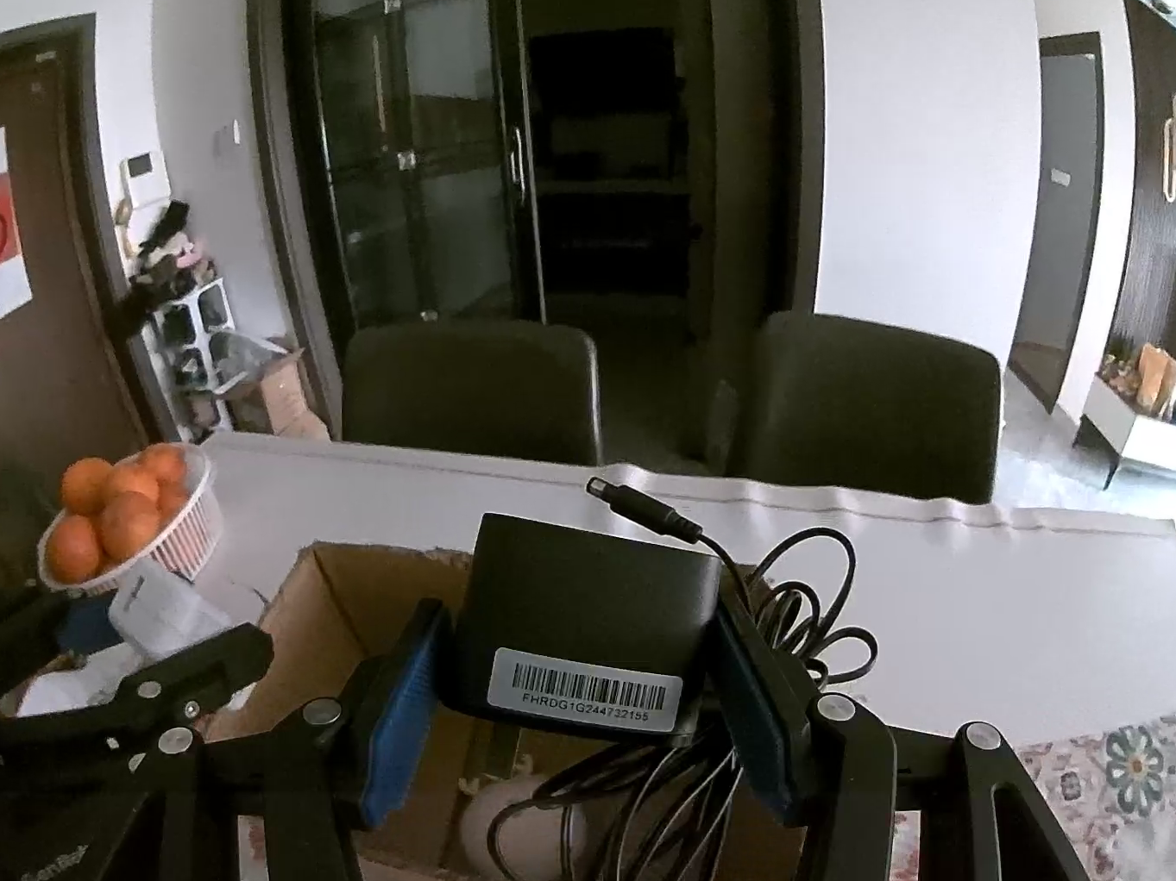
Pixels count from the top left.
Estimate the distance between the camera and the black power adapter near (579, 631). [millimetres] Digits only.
98
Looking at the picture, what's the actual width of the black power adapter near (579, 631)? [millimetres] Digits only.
47
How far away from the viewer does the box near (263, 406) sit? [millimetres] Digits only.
1531
